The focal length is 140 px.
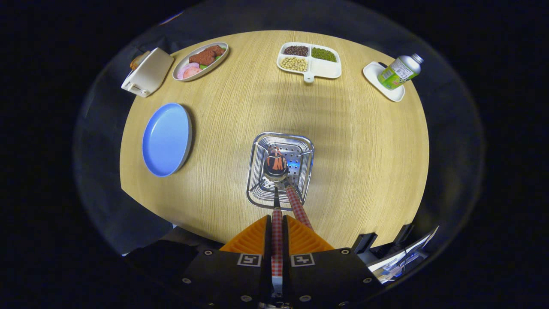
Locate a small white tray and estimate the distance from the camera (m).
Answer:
(372,72), 0.238 m

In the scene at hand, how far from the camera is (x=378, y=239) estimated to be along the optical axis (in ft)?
0.755

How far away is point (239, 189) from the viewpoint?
27.2 cm

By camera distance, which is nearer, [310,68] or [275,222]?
[275,222]

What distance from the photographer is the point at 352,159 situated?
0.249m

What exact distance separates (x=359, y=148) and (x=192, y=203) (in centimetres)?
40.5

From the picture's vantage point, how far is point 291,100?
265 mm

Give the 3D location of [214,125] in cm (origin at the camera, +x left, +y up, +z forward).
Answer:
(14.1, 8.8, 28.1)

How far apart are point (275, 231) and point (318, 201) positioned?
162 millimetres

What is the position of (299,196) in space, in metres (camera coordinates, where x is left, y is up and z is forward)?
(-0.039, -0.079, 0.254)

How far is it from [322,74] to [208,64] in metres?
0.315

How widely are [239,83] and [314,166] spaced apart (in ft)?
0.903

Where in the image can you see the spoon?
(276, 166)

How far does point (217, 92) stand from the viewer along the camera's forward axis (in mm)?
283

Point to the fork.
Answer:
[277, 240]

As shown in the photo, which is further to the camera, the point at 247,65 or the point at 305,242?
the point at 247,65

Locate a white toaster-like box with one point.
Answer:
[148, 73]

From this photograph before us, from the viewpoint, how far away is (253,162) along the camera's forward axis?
0.269 meters

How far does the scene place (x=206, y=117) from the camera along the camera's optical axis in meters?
0.284

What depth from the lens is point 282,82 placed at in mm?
268

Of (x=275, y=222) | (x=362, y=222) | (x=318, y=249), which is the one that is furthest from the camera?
(x=362, y=222)

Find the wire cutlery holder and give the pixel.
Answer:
[257,171]

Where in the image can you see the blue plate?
(167, 139)
